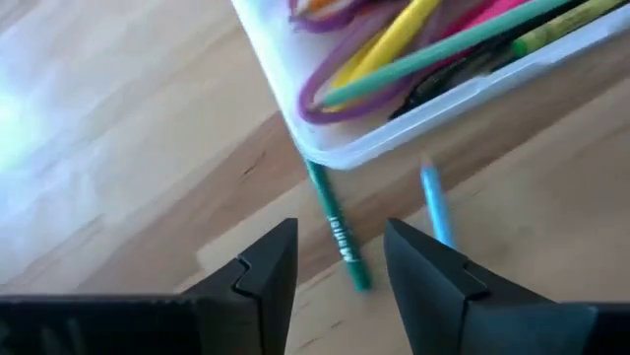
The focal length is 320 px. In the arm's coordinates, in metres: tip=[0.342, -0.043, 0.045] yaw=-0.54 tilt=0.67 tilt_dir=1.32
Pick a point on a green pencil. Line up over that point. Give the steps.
Green pencil: at (337, 232)
Where the gripper would land: (359, 246)
Gap right in the picture ≈ -0.011 m
Gap up in the picture ≈ 0.006 m
Picture right, in the arm's axes = (cos(yaw), sin(yaw)) = (cos(-0.54), sin(-0.54)) = (0.858, -0.514)
Picture up, in the arm's axes = (-sin(yaw), cos(yaw)) = (0.514, 0.858)
Move = gap right × picture right + gap up × picture up = -0.011 × (0.858, -0.514) + 0.006 × (0.514, 0.858) = (-0.006, 0.011) m
New position = tip + move = (0.342, -0.043) + (-0.006, 0.011) = (0.336, -0.032) m
Distance to move = √((-0.006)² + 0.011²) = 0.013 m
Lined up before the move (within 0.02 m)? 0.013 < 0.02, so yes
